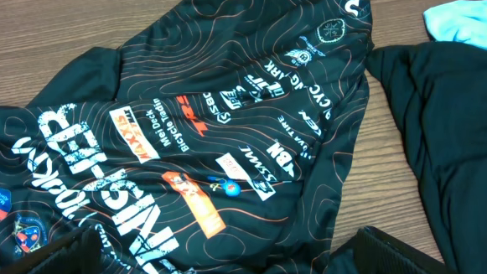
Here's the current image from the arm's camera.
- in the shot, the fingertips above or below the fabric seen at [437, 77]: below
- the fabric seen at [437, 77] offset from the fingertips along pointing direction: 25.9cm
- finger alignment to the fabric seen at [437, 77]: 25.3cm to the right; 0.5cm up
